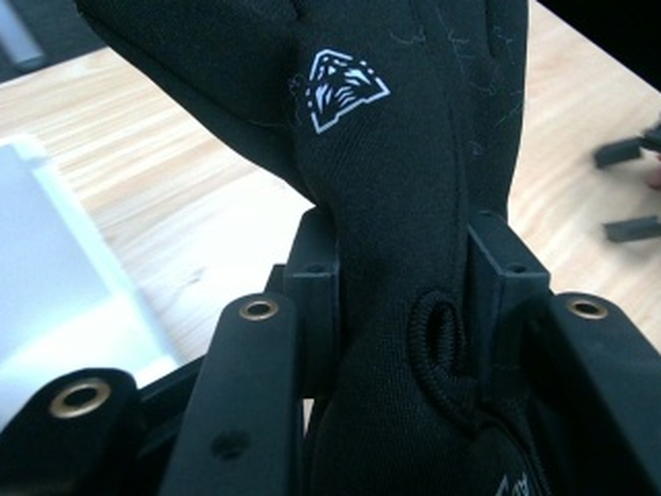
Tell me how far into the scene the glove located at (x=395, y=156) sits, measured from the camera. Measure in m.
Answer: It's roughly 0.088 m from the lens.
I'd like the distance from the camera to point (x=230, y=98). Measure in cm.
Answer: 11.1 cm, roughly.
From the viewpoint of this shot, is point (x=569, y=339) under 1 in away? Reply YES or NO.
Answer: NO
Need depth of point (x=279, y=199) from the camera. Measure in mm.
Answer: Close to 364 mm.
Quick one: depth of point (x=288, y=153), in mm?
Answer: 119 mm or so.
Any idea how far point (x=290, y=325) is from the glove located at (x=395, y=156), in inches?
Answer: roughly 1.6 in
